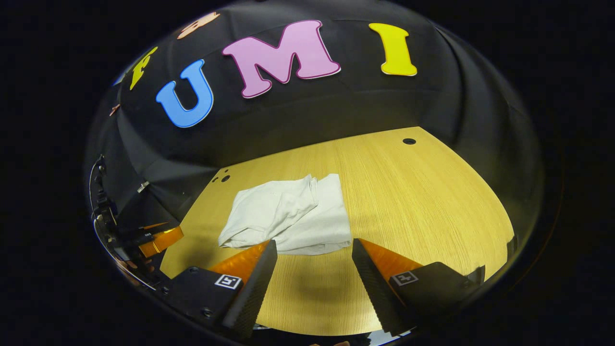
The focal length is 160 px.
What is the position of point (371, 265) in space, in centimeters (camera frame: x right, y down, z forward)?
(4.7, 7.6, 9.1)

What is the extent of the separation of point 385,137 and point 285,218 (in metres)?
0.530

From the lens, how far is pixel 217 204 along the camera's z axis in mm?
536

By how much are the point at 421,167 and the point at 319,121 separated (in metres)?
0.423

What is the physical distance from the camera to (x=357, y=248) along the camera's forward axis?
0.132 metres

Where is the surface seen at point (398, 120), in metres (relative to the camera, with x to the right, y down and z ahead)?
(0.395, -0.282, 0.556)

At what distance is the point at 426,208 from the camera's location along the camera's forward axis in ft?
0.867

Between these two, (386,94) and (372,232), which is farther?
(386,94)

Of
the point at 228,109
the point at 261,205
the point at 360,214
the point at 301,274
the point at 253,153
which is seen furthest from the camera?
the point at 253,153

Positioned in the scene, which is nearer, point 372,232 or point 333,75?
point 372,232

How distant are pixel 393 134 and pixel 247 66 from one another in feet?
2.126

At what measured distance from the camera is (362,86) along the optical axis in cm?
44.3

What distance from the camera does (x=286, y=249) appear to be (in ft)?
0.913

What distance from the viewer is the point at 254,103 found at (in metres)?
0.487

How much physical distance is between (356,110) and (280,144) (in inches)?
14.23

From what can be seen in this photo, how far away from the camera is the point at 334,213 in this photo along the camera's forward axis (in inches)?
12.38

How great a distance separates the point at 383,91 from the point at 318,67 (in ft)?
0.847

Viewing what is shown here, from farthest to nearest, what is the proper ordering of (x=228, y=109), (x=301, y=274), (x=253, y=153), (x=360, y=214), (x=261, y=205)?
(x=253, y=153), (x=228, y=109), (x=261, y=205), (x=360, y=214), (x=301, y=274)

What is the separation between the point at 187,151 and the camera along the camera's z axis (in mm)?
598

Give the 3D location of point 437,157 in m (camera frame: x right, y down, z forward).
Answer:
(0.422, -0.072, 0.371)

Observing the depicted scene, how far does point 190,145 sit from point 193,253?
1.835ft

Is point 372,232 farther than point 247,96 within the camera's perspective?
No

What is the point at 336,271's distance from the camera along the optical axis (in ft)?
0.756
